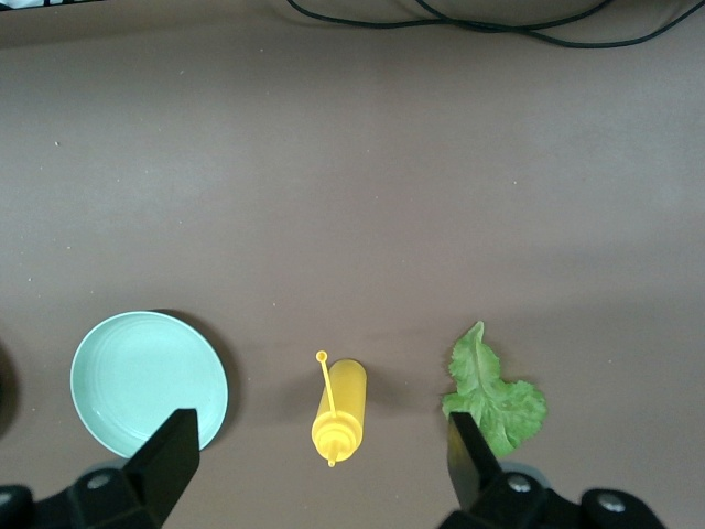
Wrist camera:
Prompt: i need the depth for the spot at <127, 323>
Response: The camera is 0.521m from the spot at <127, 323>.

Prompt: i need the depth for the spot at <355, 282>
Response: The camera is 0.512m from the spot at <355, 282>.

Prompt: i need the depth for the spot at <83, 410>
Response: The camera is 0.532m from the spot at <83, 410>.

Prompt: i need the depth for the spot at <584, 157>
Response: The camera is 0.477m from the spot at <584, 157>.

